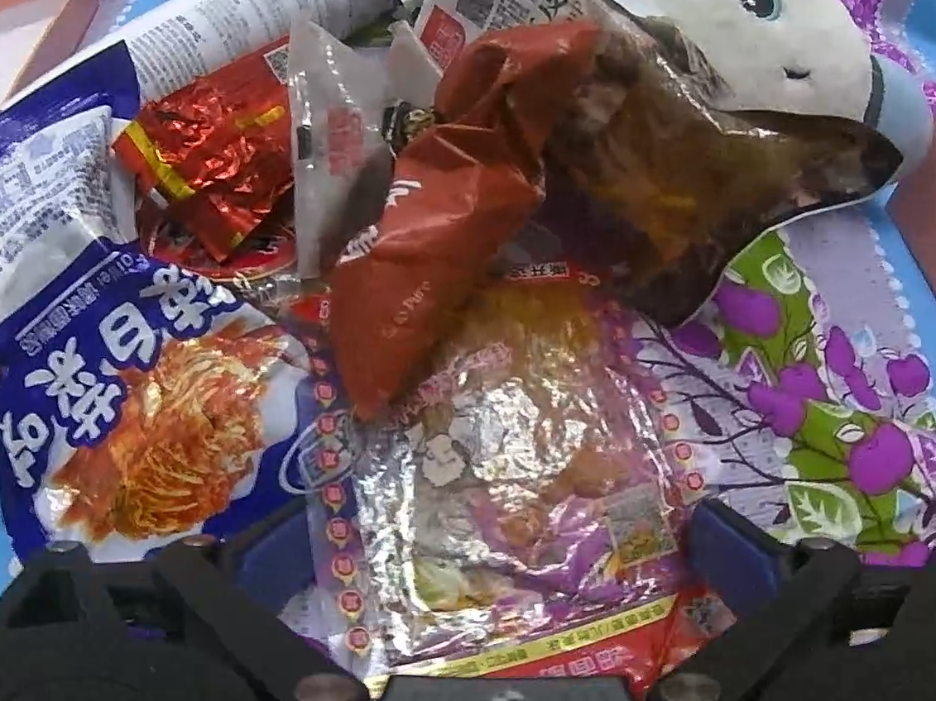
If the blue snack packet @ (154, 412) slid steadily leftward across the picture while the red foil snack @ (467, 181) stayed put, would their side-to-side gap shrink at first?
No.

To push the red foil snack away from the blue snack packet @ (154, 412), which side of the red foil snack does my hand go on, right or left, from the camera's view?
Left.

